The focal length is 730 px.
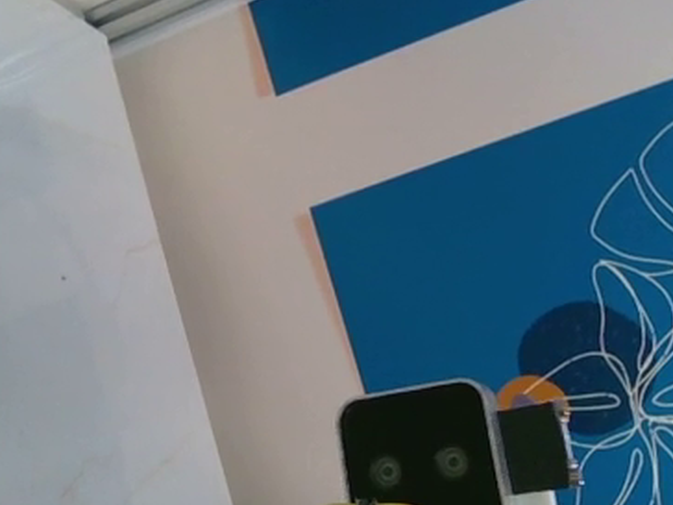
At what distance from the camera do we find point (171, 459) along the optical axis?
53.9cm

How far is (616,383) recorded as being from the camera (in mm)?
588

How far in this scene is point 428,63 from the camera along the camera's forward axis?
0.65m

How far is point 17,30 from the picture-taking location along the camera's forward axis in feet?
1.75

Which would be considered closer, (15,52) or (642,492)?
(15,52)

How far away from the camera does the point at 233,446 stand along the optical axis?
646 mm

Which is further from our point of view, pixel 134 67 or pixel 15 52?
pixel 134 67

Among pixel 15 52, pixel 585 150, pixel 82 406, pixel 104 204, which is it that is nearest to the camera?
pixel 82 406

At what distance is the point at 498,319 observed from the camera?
2.023 ft

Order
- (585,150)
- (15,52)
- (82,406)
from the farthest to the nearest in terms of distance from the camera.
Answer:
(585,150)
(15,52)
(82,406)

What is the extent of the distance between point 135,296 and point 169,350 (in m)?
0.05

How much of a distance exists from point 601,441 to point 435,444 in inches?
17.93

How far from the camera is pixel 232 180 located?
68.7 cm

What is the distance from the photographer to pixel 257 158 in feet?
2.24

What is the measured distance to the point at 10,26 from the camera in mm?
525

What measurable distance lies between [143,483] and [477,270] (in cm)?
31.8

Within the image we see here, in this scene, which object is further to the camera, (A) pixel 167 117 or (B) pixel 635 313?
(A) pixel 167 117

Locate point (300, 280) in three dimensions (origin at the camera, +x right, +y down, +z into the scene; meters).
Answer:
(-0.032, 0.025, 0.662)

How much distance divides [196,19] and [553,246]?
15.67 inches

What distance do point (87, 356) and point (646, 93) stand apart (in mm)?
485

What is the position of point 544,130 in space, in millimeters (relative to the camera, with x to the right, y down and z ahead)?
(179, -105, 622)

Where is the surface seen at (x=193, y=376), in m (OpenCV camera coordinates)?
(-0.121, 0.105, 0.615)

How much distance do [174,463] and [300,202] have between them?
0.26 meters
